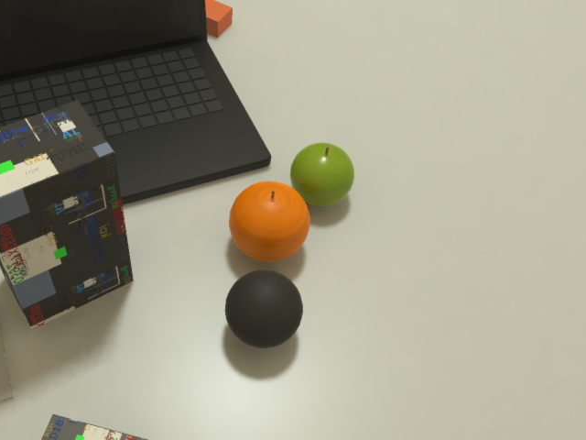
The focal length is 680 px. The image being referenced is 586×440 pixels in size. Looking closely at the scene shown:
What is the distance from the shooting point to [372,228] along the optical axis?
2.271ft

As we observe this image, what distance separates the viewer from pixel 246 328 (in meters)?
0.56

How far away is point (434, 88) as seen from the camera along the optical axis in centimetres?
83.4

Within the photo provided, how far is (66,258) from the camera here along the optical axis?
0.54 metres

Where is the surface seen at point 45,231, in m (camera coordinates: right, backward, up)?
(-0.185, -0.504, -0.009)

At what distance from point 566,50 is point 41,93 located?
2.161 feet

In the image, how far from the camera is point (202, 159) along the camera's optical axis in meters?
0.71

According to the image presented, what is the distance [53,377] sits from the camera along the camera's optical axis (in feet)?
1.84

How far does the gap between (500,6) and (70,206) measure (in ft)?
2.29

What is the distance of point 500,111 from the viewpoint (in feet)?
2.69

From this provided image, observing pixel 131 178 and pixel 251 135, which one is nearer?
pixel 131 178

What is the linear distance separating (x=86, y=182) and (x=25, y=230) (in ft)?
0.18

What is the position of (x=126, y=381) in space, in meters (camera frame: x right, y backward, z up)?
(-0.139, -0.566, -0.135)

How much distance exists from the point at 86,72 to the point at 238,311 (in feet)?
1.22

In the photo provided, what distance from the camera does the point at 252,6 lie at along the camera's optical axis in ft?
2.94
